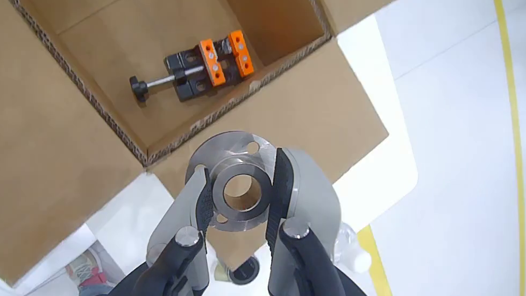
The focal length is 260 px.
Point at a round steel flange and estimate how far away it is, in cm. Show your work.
Location: (229, 154)
Edge pixels: (223, 230), (234, 131)
Size in the image = sqrt((234 - 223)^2 + (230 - 131)^2) = 100 px
Actual size ≈ 4.6 cm
Distance from the camera = focal length * actual size / size in the image = 260 * 4.6 / 100 = 12.0 cm
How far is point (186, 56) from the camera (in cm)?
35.6
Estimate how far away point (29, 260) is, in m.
0.167
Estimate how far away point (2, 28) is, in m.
0.170
